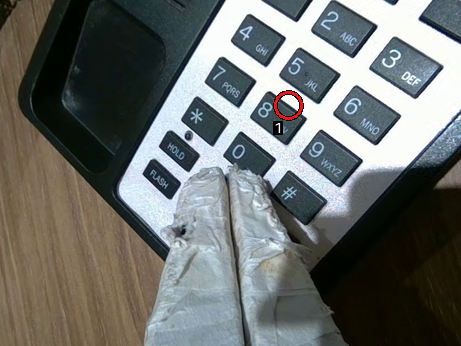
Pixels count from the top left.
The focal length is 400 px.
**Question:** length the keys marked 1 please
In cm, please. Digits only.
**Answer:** 1.6

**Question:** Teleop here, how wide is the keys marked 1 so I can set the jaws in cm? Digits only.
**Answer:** 1.0

